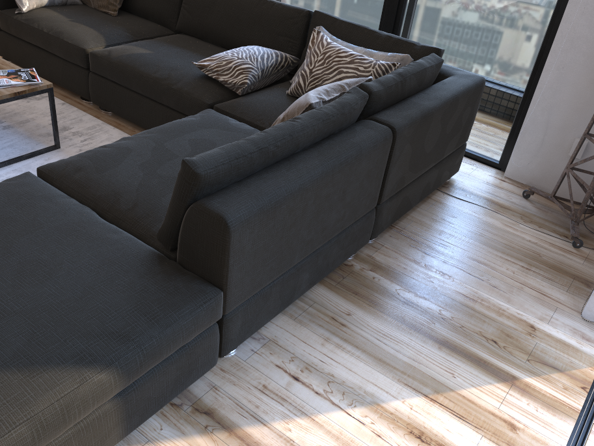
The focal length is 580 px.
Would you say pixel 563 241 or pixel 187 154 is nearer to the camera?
pixel 187 154

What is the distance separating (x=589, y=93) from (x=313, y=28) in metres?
1.47

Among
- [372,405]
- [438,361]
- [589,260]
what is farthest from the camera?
[589,260]

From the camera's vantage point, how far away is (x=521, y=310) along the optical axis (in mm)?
2356

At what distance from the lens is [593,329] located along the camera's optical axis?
2313 millimetres

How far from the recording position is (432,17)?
133 inches

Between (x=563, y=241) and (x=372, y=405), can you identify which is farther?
(x=563, y=241)

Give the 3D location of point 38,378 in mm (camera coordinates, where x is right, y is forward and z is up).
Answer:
(-606, 1335, -365)

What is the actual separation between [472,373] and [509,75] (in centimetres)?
189

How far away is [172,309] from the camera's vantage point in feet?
5.26

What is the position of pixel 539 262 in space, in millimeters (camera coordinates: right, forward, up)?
(1114, 2666, -183)

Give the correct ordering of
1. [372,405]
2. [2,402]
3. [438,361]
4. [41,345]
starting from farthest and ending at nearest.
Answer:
[438,361], [372,405], [41,345], [2,402]

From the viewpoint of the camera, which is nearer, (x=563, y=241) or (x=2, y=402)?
(x=2, y=402)

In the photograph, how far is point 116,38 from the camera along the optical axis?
3.49m

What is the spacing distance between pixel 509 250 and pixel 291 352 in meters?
1.28

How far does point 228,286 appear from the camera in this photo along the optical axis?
68.0 inches

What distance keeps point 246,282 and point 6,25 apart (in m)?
2.88

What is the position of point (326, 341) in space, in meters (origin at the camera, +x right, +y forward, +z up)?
(0.11, 2.07, -0.43)

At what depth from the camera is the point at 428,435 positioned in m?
1.78

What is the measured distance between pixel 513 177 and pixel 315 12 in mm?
1456

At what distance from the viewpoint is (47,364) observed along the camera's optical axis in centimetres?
137

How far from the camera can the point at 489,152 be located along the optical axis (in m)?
3.47

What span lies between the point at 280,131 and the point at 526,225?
5.35 ft
